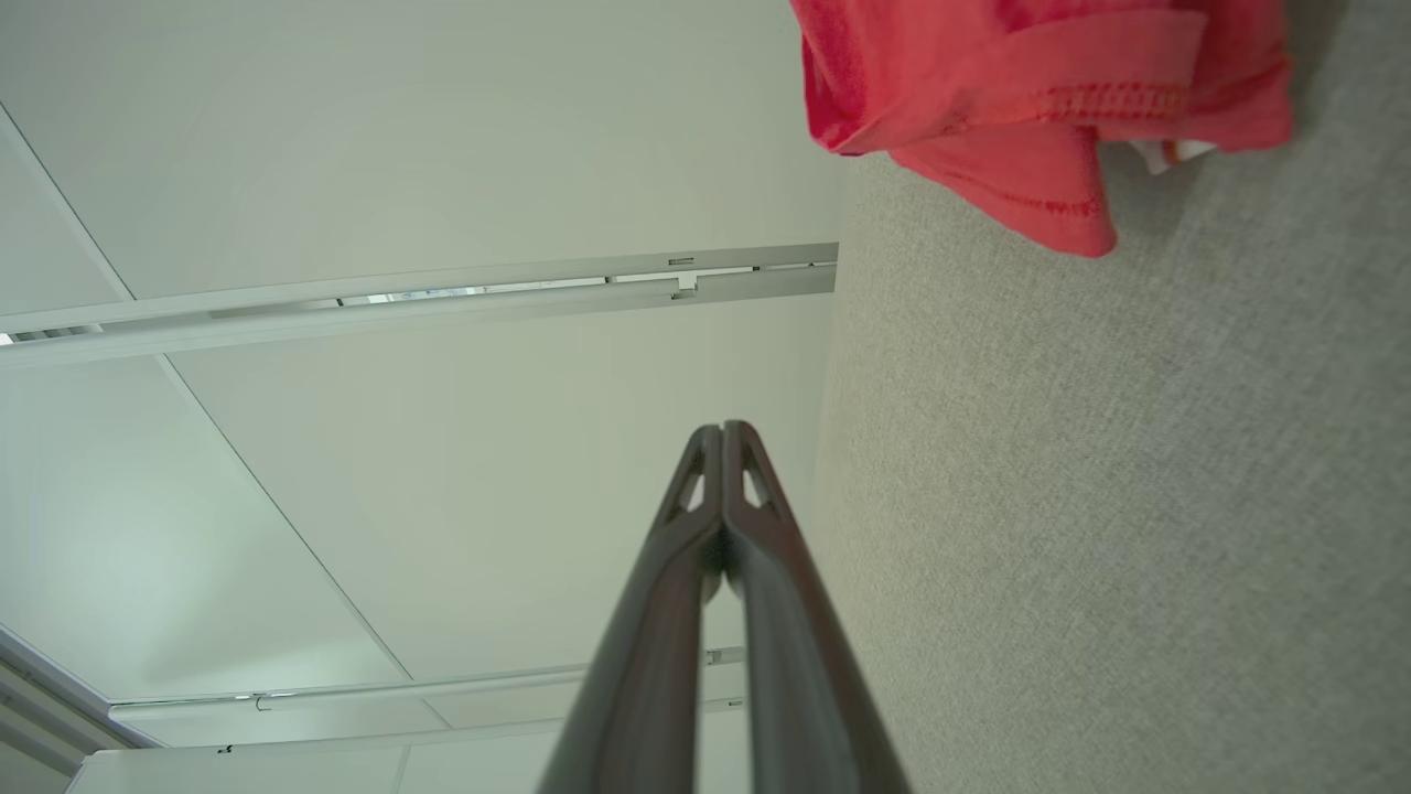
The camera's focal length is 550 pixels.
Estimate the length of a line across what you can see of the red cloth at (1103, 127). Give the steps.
True size ≈ 11.8 cm
Edges: (810, 127), (1290, 127)
Apparent size = 1290 − 810 = 480 px
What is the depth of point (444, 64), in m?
0.59
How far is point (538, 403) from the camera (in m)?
0.86
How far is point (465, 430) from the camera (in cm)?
87.1
